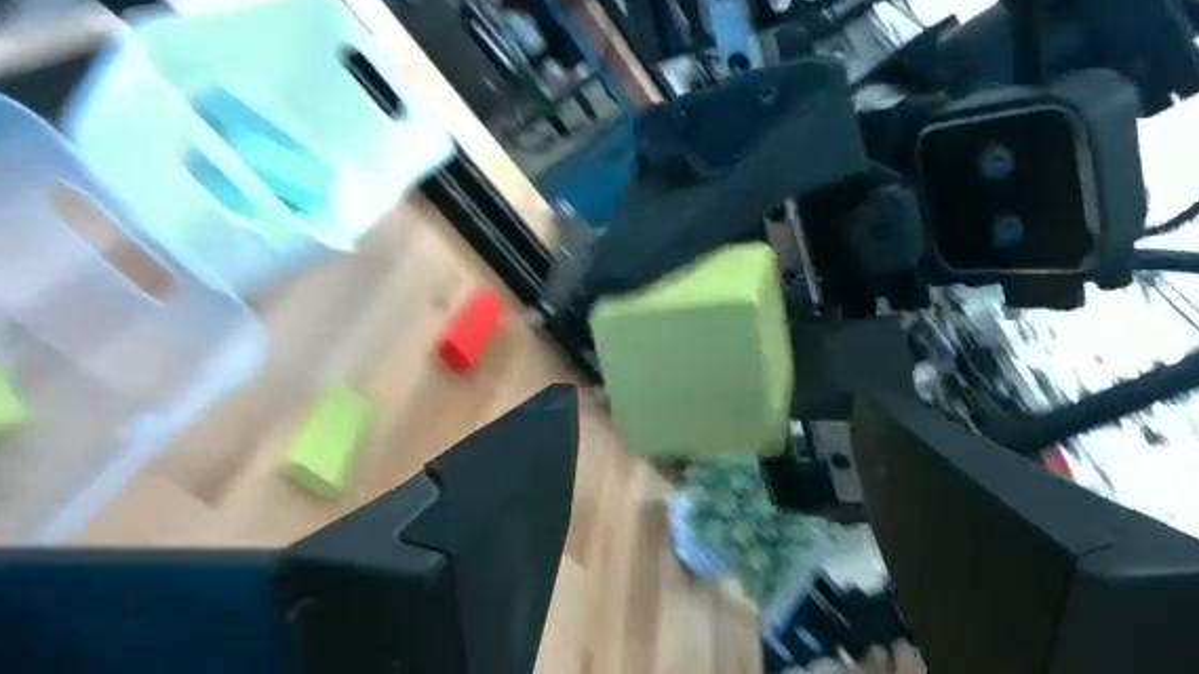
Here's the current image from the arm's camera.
The yellow-green block @ (321, 456) has a depth from the camera of 369 mm.
The breadth of the yellow-green block @ (321, 456) is about 35 mm.
Relative to the camera, the red block @ (477, 319) sits at a depth of 548 mm.
The vector from the red block @ (477, 319) to the yellow-green block @ (321, 456) has a length of 196 mm.
